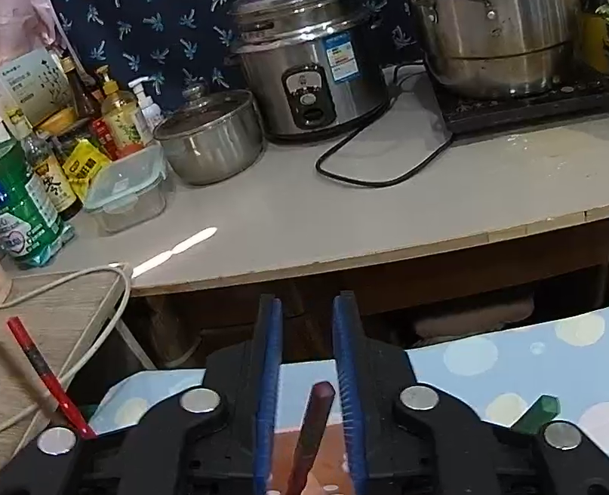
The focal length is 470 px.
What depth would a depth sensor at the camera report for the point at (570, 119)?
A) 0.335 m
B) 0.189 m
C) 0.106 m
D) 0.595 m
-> D)
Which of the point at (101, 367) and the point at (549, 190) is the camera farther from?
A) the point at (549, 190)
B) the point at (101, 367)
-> B)
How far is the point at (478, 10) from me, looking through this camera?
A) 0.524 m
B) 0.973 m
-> A)
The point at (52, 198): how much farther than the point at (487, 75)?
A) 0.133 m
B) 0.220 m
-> B)
